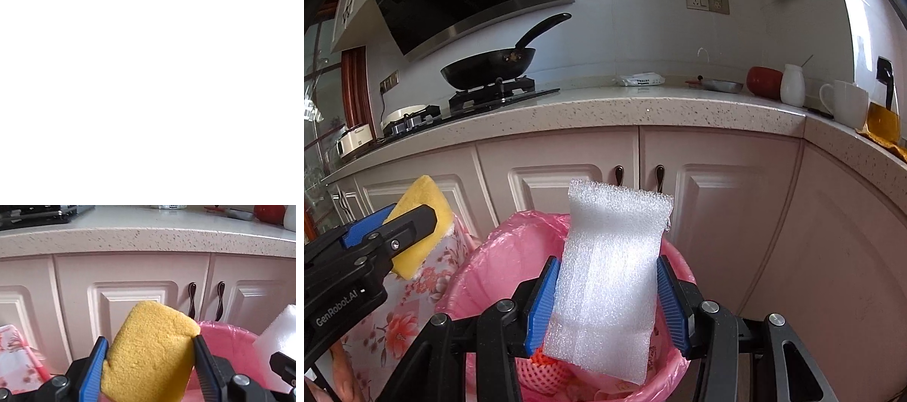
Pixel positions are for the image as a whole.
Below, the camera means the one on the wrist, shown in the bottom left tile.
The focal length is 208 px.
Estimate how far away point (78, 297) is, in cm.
38.0
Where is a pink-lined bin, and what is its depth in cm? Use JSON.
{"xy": [236, 334], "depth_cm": 29.3}
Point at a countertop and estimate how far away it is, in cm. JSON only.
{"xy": [152, 229], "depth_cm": 31.4}
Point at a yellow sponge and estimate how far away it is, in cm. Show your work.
Pixel: (150, 359)
Opposite edges: (110, 344), (190, 376)
Size in the image = sqrt((190 - 110)^2 + (376 - 344)^2) = 86 px
Physical size: about 4.9 cm
Distance = focal length * physical size / size in the image = 208 * 4.9 / 86 = 11.9 cm
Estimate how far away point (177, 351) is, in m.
0.11
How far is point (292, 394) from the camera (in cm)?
6.3
